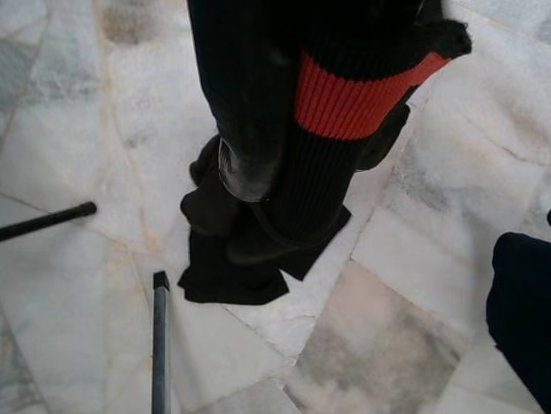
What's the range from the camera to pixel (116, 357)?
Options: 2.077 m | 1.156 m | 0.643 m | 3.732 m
0.643 m
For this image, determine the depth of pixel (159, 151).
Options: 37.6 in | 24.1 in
24.1 in
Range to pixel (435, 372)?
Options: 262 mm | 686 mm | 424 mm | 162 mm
686 mm
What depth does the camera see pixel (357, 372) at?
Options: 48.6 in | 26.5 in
26.5 in
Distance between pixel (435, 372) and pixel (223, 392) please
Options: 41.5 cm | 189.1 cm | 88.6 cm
41.5 cm
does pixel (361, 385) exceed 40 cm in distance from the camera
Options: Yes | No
Yes
